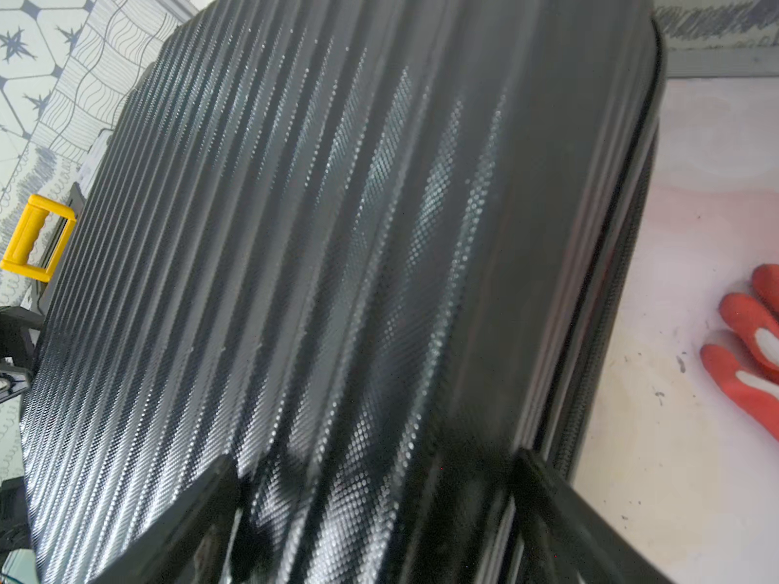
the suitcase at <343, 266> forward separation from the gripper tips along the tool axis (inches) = 1
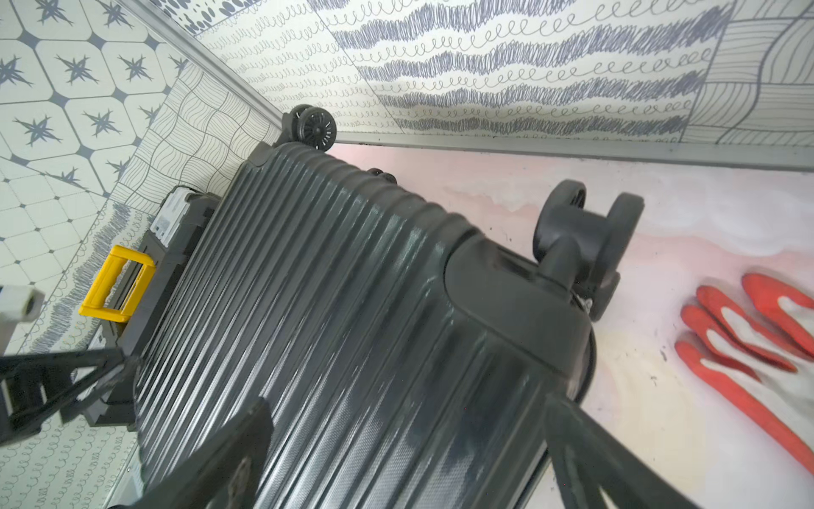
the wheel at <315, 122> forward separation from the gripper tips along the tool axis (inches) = 13
